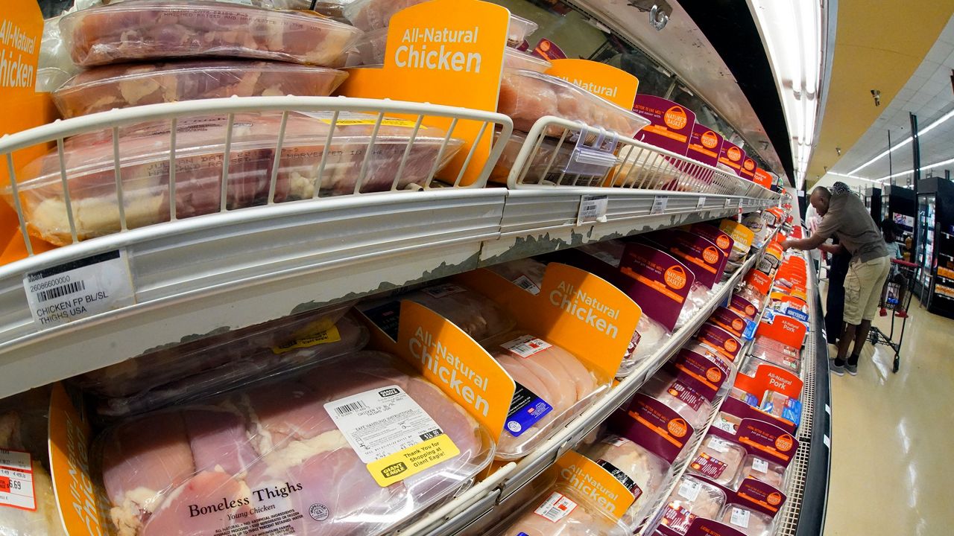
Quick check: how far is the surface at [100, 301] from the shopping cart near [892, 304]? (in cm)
That's roughly 534.0 centimetres.
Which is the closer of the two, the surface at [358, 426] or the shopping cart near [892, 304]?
That's the surface at [358, 426].
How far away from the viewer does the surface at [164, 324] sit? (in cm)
42.9 centimetres, roughly.
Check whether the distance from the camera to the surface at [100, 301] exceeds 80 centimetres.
No
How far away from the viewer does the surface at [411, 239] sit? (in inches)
Around 21.2 inches.
